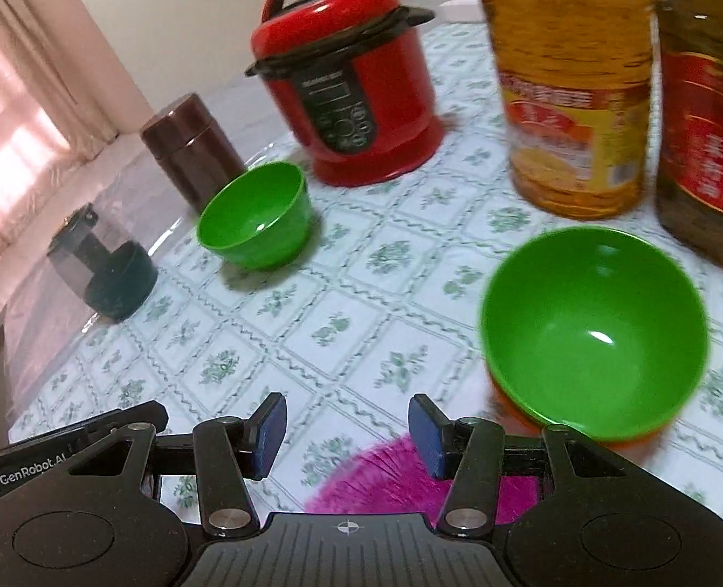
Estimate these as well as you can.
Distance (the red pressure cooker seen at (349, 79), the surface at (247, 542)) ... 45.3 cm
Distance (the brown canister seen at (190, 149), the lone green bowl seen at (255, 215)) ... 15.8 cm
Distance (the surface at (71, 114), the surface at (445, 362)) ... 193.2 cm
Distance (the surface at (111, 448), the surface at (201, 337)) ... 40.0 cm
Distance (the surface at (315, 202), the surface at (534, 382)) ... 38.3 cm
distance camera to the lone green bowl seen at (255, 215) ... 52.3 cm
